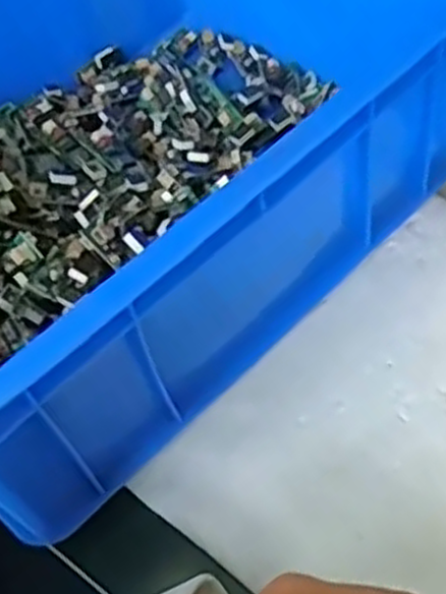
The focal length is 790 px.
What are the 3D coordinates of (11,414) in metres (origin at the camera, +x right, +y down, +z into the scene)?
(-0.079, 0.045, 0.303)

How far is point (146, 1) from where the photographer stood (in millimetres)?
543

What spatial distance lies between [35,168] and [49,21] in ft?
0.417

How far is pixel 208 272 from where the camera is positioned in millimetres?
343

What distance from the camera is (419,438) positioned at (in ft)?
1.283

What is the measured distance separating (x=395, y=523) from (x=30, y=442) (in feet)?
0.573

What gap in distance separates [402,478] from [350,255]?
12.8 centimetres

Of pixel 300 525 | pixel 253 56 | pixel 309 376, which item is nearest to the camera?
pixel 300 525

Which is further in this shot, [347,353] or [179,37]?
[179,37]

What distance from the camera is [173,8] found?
0.559 m

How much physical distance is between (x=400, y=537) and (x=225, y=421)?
0.106 m

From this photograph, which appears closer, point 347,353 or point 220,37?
point 347,353

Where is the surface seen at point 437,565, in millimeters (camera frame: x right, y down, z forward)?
(102, 127, 358)

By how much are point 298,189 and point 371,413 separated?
0.409 feet

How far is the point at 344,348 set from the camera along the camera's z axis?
421 mm

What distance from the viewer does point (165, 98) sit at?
1.648 feet

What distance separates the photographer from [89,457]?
35.8 centimetres

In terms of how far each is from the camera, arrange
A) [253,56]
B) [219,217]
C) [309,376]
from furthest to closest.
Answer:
[253,56]
[309,376]
[219,217]

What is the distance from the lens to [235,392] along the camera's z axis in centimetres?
41.4

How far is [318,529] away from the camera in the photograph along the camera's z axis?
372mm

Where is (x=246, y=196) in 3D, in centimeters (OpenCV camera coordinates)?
(1.0, -4.0, 32.5)

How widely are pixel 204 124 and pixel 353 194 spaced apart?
12.5 cm

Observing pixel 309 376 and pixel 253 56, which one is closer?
pixel 309 376
